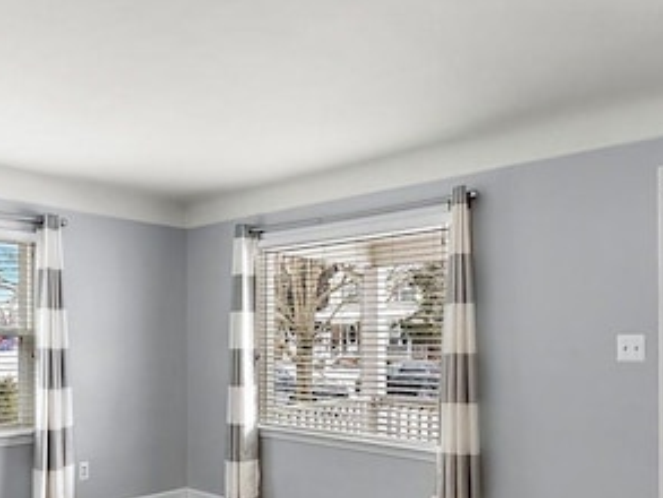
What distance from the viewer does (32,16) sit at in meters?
2.40

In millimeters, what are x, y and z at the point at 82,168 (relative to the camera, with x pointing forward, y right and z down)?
(4408, -1640, -510)

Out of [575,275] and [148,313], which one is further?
[148,313]

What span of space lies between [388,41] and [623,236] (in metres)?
1.54

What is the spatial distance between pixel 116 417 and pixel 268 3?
354 cm

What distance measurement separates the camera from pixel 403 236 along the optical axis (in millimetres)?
4218

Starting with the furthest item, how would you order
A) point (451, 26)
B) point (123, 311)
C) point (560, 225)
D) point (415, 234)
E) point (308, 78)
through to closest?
point (123, 311) > point (415, 234) > point (560, 225) > point (308, 78) > point (451, 26)

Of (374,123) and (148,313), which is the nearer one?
(374,123)

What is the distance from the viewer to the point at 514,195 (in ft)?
12.2

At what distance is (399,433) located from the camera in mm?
4062

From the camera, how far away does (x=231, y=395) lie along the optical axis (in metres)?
4.75

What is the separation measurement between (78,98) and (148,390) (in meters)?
2.64

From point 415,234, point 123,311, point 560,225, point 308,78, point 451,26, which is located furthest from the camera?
point 123,311

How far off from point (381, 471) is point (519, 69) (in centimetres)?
246

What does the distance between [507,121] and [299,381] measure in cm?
224

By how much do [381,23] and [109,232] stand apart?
3138 mm

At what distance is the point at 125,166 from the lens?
171 inches

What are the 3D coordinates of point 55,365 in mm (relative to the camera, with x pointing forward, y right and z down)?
(4318, -1851, 785)

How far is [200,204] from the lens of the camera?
17.7 feet

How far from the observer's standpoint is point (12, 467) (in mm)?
4199

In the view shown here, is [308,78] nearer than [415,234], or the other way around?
[308,78]

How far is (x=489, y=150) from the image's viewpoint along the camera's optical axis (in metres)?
3.82

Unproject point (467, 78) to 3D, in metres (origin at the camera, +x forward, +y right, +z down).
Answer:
(3.02, 0.57, -0.71)
